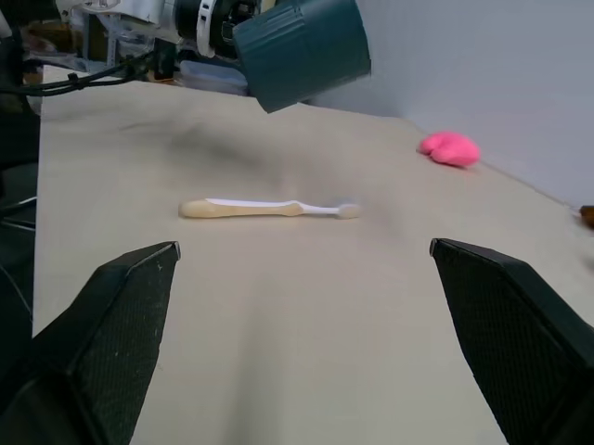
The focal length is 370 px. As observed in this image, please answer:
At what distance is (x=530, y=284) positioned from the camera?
68mm

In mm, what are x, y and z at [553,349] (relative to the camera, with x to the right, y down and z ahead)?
(42, 21, 58)

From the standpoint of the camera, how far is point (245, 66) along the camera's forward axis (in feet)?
0.927

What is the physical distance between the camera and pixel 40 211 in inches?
10.11

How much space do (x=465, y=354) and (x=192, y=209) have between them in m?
0.238

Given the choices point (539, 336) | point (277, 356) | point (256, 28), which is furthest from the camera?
point (256, 28)

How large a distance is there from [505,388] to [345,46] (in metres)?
0.257

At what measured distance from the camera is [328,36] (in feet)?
0.874

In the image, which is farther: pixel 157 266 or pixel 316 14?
pixel 316 14

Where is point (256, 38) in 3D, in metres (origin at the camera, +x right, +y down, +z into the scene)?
(-0.027, -0.139, 0.275)

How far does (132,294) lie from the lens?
0.235 ft

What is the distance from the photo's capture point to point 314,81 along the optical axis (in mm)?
288

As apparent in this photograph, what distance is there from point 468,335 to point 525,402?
20mm

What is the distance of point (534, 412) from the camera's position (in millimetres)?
62

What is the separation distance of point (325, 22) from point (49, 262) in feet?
0.799

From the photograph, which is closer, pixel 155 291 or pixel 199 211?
pixel 155 291

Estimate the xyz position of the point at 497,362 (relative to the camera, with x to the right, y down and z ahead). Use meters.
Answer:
(0.041, 0.028, 0.072)

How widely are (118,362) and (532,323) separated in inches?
2.87

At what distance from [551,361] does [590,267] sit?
45.3cm

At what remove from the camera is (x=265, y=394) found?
178mm

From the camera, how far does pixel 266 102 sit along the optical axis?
30.1cm

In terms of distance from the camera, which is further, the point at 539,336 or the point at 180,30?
the point at 180,30

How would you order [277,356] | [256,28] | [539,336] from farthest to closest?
1. [256,28]
2. [277,356]
3. [539,336]
